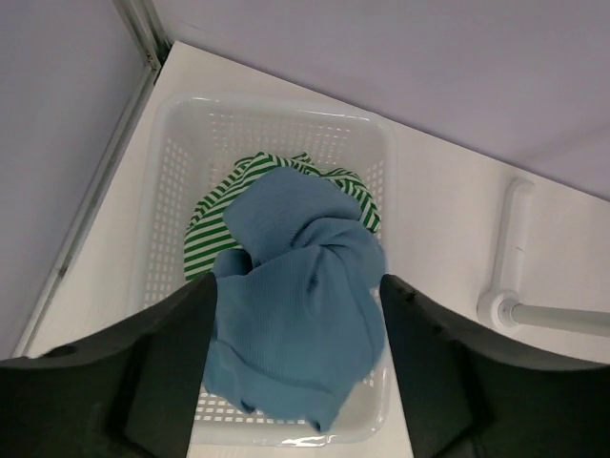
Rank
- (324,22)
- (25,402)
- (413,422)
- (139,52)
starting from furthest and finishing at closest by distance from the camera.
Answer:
(139,52) > (324,22) > (413,422) > (25,402)

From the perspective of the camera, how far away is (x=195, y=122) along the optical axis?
41.5cm

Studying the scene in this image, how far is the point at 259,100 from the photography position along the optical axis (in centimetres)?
40.4

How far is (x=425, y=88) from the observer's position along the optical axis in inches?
17.27

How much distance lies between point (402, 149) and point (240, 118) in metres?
0.23

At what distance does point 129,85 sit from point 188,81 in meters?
0.08

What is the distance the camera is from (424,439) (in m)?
0.10

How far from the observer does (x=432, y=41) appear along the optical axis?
1.196 ft

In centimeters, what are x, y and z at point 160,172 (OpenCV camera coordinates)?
(-15.2, -6.3, 38.6)

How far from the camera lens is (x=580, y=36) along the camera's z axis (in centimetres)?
30.8

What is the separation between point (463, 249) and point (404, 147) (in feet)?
0.54

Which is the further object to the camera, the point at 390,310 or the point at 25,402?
the point at 390,310

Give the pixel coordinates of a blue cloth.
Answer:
(295, 286)

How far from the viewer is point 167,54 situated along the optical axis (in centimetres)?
52.8

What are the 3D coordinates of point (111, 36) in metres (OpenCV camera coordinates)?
(-0.233, -0.233, 0.438)

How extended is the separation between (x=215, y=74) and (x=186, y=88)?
4.4 cm

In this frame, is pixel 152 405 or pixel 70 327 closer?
pixel 152 405

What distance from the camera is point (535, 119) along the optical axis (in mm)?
430
